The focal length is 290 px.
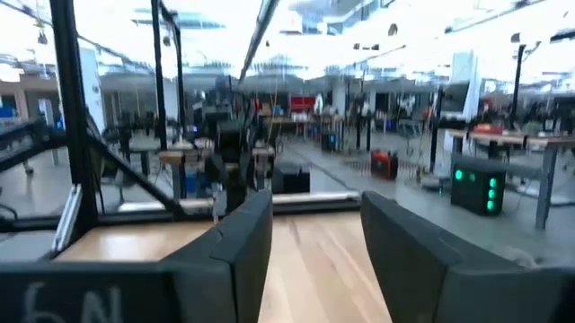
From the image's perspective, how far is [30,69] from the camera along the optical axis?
388.7 cm

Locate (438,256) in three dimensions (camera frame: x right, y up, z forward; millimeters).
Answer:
(33, -20, 63)

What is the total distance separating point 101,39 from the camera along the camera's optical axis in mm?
4161

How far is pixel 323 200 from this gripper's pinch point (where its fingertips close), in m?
0.76

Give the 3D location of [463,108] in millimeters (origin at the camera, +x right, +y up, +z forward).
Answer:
(2371, 727, 3934)

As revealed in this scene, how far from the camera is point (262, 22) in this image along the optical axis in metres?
4.15

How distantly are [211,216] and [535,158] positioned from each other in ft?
12.25

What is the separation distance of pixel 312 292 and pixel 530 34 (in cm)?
479.2

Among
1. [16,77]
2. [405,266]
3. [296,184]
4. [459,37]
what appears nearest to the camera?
[405,266]

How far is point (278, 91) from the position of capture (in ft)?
17.00

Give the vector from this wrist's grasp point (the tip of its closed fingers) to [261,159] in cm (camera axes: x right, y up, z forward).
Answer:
(-6.3, 2.4, 50.2)

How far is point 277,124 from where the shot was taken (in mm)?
5295

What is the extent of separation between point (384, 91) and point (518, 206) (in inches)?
111.49

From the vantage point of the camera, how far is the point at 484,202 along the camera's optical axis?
10.112 feet

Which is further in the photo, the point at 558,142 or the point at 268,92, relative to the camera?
the point at 268,92

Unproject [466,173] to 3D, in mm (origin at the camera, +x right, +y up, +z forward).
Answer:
(2041, -133, 3321)

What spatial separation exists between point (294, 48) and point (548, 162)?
385.0 cm

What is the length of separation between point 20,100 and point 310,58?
428.5cm

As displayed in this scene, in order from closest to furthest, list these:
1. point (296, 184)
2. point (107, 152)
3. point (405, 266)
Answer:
1. point (405, 266)
2. point (107, 152)
3. point (296, 184)

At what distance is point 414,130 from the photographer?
5.21 m

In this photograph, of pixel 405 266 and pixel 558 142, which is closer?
pixel 405 266

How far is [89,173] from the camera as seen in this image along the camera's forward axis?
2.185ft

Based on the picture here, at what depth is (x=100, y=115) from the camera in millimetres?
4297

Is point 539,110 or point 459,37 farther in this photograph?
point 459,37

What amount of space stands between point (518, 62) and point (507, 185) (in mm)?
1662

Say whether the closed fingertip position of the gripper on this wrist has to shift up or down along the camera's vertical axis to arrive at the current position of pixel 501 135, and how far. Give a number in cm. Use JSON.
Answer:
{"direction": "up", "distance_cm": 29.9}

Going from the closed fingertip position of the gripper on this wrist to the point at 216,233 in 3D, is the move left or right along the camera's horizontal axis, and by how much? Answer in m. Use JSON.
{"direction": "left", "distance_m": 0.028}
